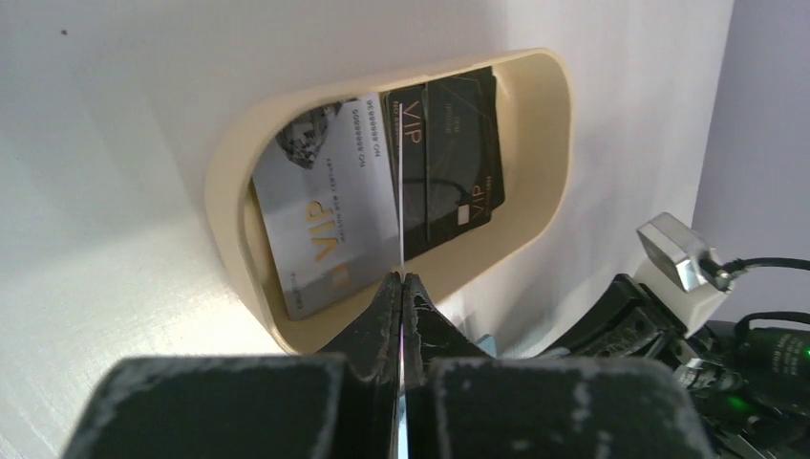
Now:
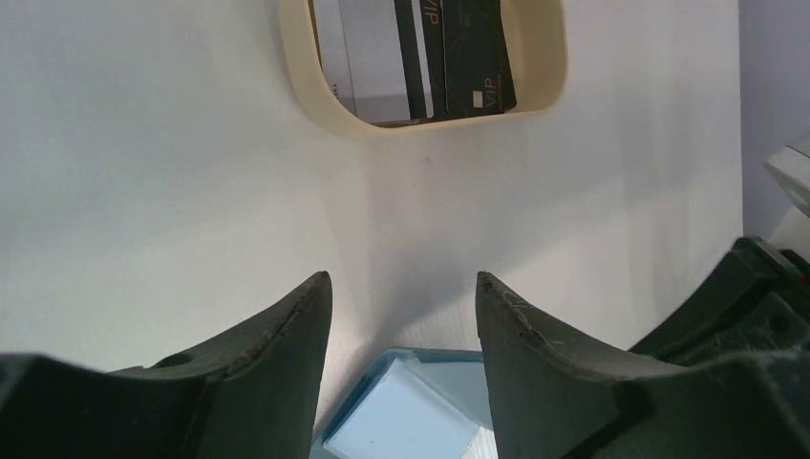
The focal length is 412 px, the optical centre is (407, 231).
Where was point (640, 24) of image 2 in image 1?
[648, 40]
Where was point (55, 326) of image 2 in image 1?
out of view
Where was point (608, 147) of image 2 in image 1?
[594, 193]
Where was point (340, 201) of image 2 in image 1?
hidden
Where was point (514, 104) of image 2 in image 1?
[502, 200]
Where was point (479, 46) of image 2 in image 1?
[469, 149]
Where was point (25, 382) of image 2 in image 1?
on the gripper
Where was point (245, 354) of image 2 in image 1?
on the gripper
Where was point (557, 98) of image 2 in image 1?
[555, 215]
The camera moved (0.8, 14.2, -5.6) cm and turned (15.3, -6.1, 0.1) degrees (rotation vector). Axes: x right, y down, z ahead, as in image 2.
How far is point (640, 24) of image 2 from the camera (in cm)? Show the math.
Same point in image 1: (648, 40)
Lens distortion: small
Corrected for the turn = (648, 40) rotated by (-15.3, 6.1, -0.1) degrees = (687, 153)
Disparity in y = 153 − 24 = 129 px
Pixels from centre = 153 − 231 = -78 px
Depth = (focal length × move down − pixels from centre × move ahead) / disparity = (412 × 14.2 − (-78) × (-5.6)) / 129 = (5850.4 − 436.8) / 129 = 5413.6 / 129 = 42.0 cm
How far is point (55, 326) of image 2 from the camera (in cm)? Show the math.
Same point in image 1: out of view, so can't triangulate
Depth by eye ≈ 16.9 cm
